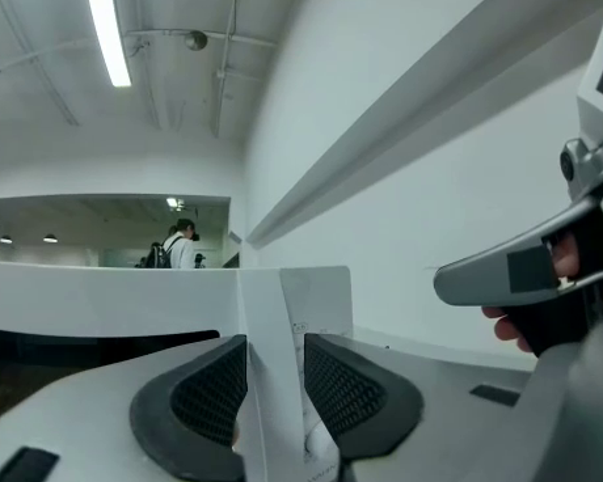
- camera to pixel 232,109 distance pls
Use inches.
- The distance between the lens and pixel 232,109 is 85.2 in.
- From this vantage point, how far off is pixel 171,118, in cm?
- The camera sees pixel 171,118 at a depth of 220.1 cm.
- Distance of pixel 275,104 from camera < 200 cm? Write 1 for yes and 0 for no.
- 1
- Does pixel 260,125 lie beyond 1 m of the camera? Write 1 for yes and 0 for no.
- 1
